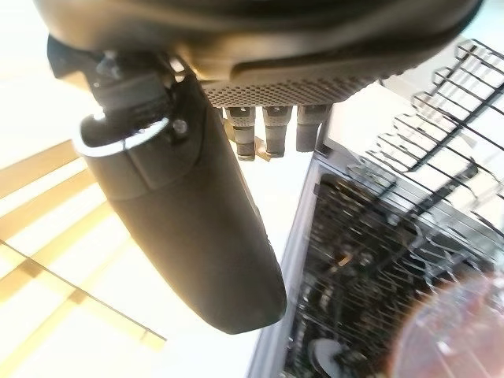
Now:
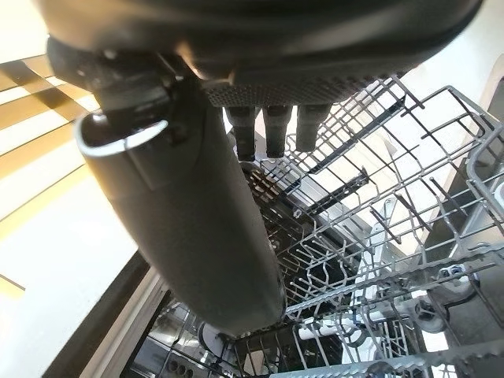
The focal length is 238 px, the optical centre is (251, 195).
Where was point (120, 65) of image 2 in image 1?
on the gripper
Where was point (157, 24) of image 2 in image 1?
on the gripper
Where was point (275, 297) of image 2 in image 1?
on the gripper
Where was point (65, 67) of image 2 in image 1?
on the gripper
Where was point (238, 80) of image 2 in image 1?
on the gripper
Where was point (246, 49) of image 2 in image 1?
on the gripper
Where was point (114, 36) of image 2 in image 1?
on the gripper
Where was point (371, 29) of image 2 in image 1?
on the gripper
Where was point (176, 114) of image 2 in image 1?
on the gripper
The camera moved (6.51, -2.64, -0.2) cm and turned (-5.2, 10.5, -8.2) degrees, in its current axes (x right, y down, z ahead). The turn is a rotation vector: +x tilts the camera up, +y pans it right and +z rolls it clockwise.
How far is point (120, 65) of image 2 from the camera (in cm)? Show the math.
Match in image 1: it moves with the camera, so can't triangulate
Depth by eye ≈ 4.8 cm
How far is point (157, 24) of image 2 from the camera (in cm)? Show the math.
Match in image 1: it moves with the camera, so can't triangulate
Depth by eye ≈ 4.2 cm
